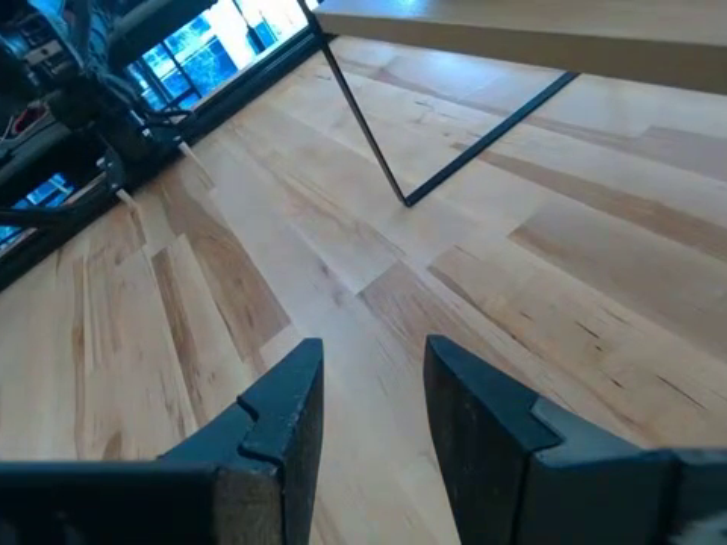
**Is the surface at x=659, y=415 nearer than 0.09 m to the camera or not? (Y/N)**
N.

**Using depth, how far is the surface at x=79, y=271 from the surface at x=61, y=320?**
0.088 m.

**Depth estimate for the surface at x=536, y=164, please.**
0.337 m.

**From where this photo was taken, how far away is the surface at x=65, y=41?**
0.443 m.

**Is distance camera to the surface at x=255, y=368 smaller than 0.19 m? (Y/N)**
N.

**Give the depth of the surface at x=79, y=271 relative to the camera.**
0.568 m.

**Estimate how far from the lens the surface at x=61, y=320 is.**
0.501 m.

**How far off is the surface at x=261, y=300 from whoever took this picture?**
0.370 m.

